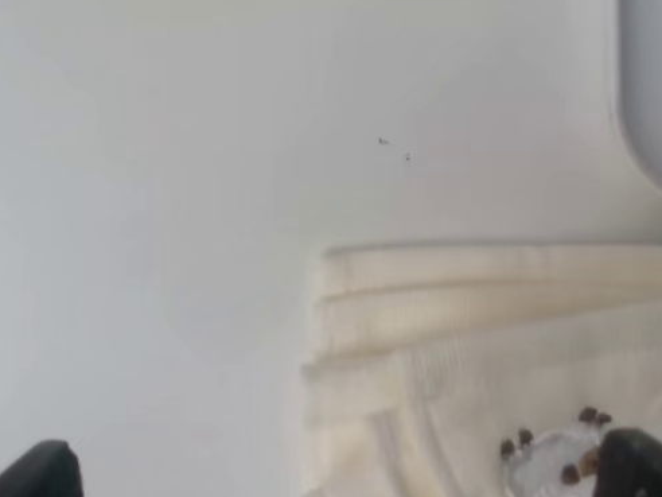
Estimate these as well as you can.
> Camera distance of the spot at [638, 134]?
9.8 inches
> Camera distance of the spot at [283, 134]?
9.5 inches
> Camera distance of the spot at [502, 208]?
9.8 inches
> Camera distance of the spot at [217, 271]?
9.6 inches
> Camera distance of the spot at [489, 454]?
10.0 inches
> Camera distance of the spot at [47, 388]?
9.5 inches
